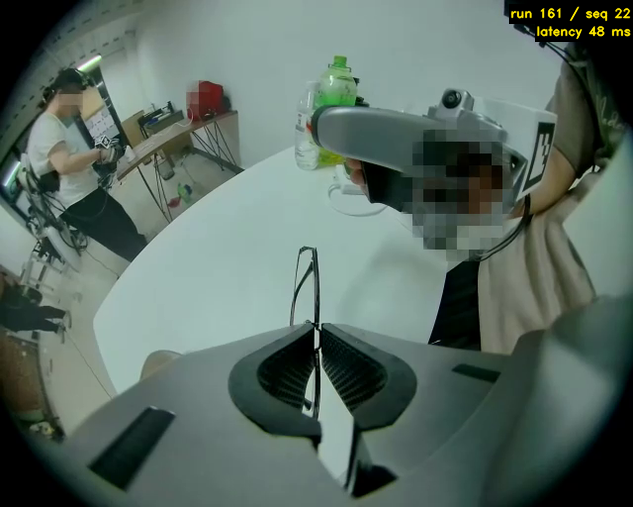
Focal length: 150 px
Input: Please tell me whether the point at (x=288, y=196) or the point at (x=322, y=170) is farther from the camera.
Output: the point at (x=322, y=170)
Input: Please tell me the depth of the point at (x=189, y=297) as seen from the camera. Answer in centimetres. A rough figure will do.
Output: approximately 21 cm
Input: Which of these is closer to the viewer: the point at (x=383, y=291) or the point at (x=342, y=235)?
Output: the point at (x=383, y=291)
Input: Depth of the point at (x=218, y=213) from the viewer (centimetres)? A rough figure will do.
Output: approximately 30 cm
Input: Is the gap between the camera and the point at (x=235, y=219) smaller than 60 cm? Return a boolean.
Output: true
